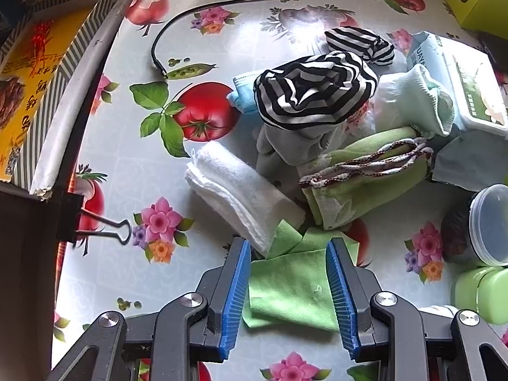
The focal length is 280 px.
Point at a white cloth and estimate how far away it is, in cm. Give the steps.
Location: (230, 186)
Opposite edges: (195, 154), (276, 227)
Size in pixels = sqrt((276 - 195)^2 + (227 - 154)^2) = 109 px
True size: about 8.9 cm
Depth = focal length * true size / size in pixels = 280 * 8.9 / 109 = 22.9 cm
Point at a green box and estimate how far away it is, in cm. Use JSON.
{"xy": [479, 7], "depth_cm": 29.3}
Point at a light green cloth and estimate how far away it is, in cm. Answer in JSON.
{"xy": [334, 205], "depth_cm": 20.9}
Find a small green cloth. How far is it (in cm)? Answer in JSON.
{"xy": [288, 283], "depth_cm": 21.2}
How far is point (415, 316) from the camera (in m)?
0.067
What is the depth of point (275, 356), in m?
0.199
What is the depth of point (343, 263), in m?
0.098
